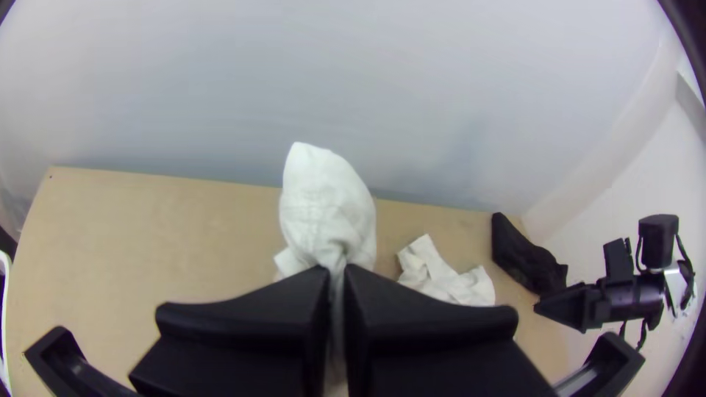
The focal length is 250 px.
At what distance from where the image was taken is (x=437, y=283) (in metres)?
0.381

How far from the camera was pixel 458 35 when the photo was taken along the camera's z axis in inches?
10.49

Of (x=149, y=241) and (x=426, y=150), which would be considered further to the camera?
(x=426, y=150)

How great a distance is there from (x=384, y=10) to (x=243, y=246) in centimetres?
35.9

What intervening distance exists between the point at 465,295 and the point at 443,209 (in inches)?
8.12

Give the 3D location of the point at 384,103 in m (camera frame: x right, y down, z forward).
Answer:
(0.075, -0.151, 0.357)

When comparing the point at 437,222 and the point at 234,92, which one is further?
the point at 437,222

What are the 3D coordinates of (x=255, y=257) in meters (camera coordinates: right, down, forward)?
(-0.108, 0.074, 0.326)

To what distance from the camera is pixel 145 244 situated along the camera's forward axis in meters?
0.274

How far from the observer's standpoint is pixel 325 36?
262mm

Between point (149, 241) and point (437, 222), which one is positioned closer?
point (149, 241)

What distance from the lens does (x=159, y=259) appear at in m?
0.273

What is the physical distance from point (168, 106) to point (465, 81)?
0.453 metres

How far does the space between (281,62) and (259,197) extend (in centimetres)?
20.4

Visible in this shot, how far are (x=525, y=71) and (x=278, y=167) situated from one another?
48.4 centimetres

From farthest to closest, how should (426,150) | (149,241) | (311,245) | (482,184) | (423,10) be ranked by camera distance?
(482,184) > (426,150) > (149,241) > (423,10) > (311,245)

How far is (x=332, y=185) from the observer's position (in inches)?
4.83

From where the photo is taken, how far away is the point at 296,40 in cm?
26.0

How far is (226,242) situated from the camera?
1.060 feet

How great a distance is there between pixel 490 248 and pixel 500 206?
32.0cm

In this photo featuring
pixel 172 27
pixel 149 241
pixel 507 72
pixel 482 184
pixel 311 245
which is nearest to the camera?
pixel 311 245

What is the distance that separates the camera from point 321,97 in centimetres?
33.5

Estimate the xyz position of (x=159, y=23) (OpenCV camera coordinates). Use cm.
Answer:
(-21.1, -21.6, 19.0)
